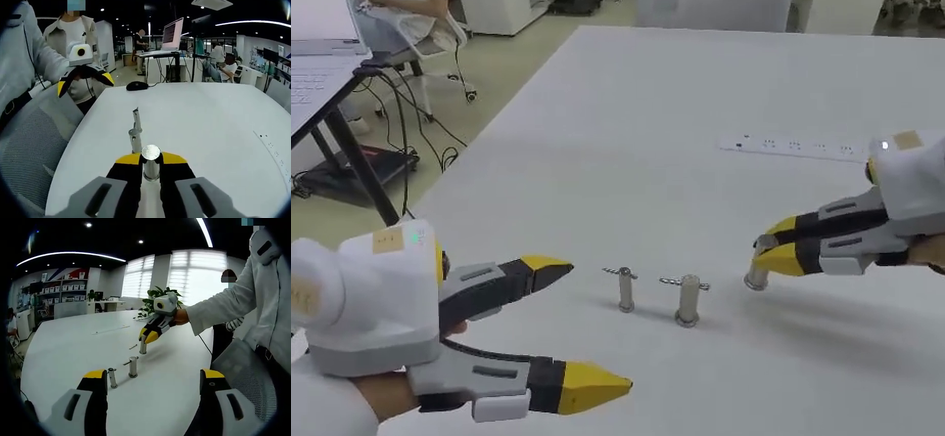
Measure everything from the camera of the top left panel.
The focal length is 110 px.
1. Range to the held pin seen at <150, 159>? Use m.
0.10
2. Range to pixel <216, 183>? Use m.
0.13
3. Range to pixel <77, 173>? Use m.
0.16
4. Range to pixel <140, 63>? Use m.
3.55
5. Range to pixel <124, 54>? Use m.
4.49
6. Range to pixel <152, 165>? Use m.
0.11
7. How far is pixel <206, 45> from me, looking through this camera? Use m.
4.04
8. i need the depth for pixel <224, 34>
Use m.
3.32
